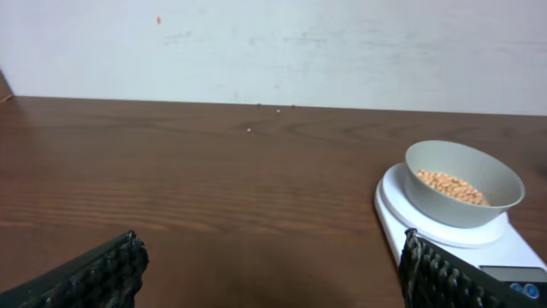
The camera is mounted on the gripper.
the scale seen at (491, 246) horizontal offset from tool tip:
24 cm right.
L/R of the bowl seen at (447, 157) w.r.t. gripper:
Right.
fingers to the scale seen at (491, 246) forward along the gripper's axis:
16 cm.
gripper advance to level with the bowl seen at (447, 157):
25 cm.
